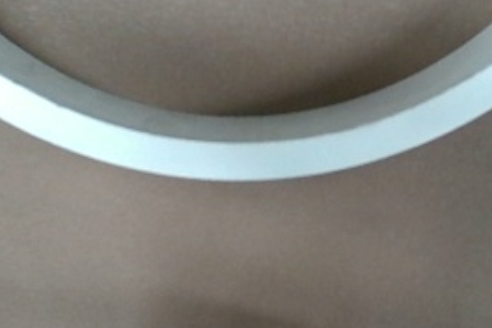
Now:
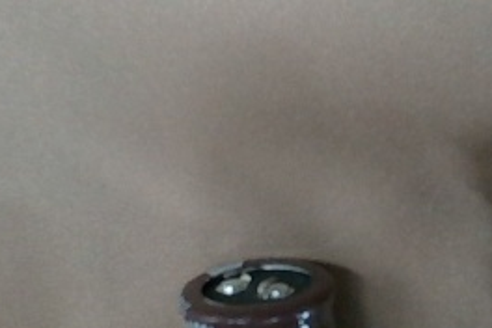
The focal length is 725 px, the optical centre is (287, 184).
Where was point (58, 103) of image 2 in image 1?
out of view
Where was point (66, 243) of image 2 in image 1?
out of view
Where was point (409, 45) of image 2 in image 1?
out of view
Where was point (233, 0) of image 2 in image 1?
out of view
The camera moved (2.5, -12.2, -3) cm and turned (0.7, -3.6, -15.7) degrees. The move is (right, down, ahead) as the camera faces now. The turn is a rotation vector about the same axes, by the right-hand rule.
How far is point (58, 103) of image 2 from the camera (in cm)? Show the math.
Match in image 1: out of view, so can't triangulate
Estimated depth ≈ 14.9 cm
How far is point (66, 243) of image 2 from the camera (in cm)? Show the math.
Match in image 1: out of view, so can't triangulate
Estimated depth ≈ 15.6 cm
